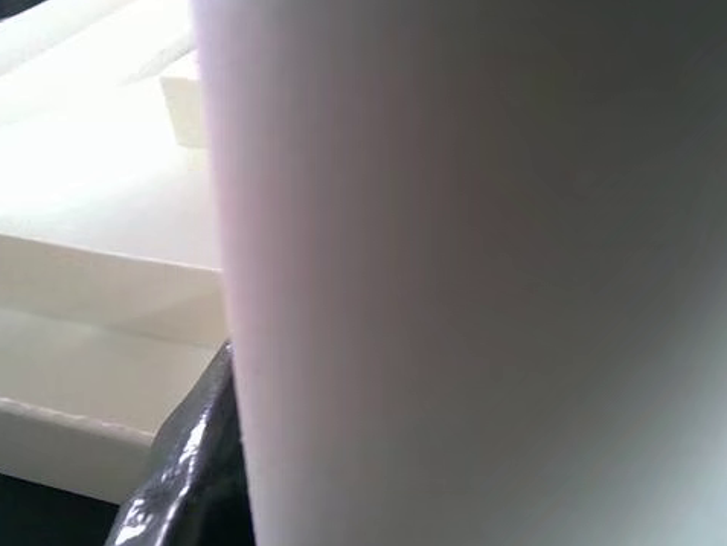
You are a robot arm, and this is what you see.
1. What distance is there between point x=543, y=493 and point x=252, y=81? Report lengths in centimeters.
4.3 cm
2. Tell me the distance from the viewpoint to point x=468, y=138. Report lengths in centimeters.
4.3 cm
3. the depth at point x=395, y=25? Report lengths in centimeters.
4.2 cm
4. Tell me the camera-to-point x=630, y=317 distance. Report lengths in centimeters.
4.7 cm
